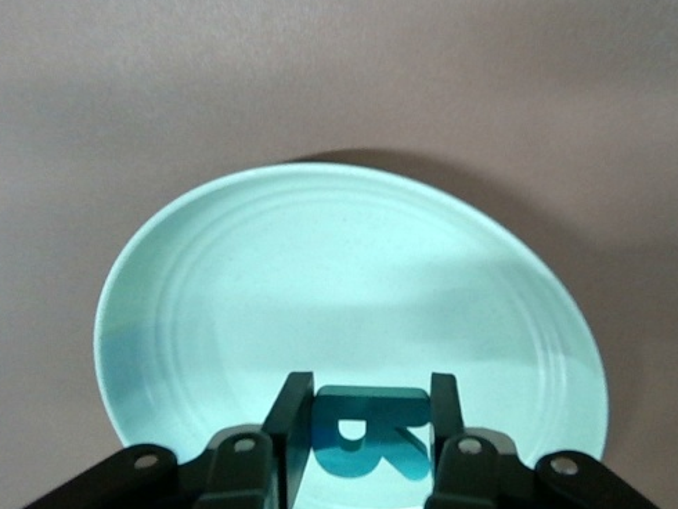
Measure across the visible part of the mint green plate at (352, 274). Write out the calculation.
Physical size ≈ 17.5 cm
Edges: (99, 310), (581, 316)
Size in pixels = √((581 - 99)² + (316 - 310)²) = 482 px
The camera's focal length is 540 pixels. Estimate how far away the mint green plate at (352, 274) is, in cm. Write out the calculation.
Depth = focal length × physical size / size in pixels = 540 × 17.5 / 482 = 19.6 cm
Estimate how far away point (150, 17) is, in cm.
18.8
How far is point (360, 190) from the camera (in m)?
0.19
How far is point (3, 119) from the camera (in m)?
0.21
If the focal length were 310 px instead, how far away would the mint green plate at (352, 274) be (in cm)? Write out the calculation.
Depth = focal length × physical size / size in pixels = 310 × 17.5 / 482 = 11.3 cm
